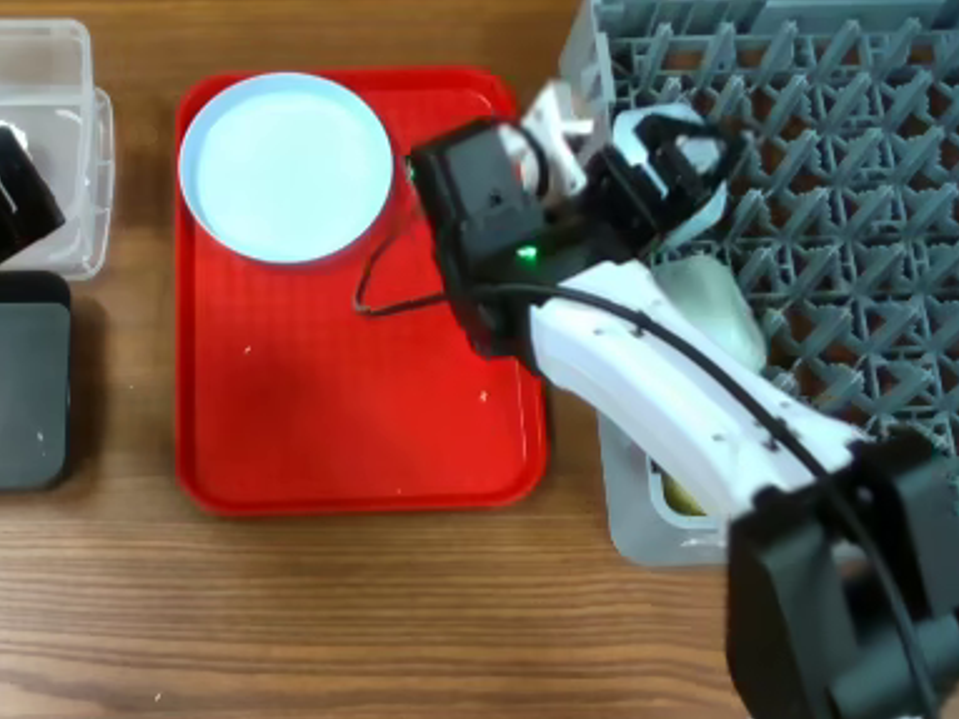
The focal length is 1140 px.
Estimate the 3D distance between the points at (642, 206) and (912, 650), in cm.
32.3
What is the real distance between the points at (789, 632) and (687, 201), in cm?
32.5
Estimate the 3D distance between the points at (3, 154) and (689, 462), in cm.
42.8
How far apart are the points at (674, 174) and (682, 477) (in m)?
0.238
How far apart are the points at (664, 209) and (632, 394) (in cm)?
19.9
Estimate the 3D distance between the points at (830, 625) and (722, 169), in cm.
34.8
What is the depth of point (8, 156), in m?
0.676
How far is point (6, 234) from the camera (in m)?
0.658
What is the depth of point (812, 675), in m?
0.465
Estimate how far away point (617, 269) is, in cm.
59.4
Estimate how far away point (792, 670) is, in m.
0.464
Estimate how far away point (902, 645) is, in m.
0.478
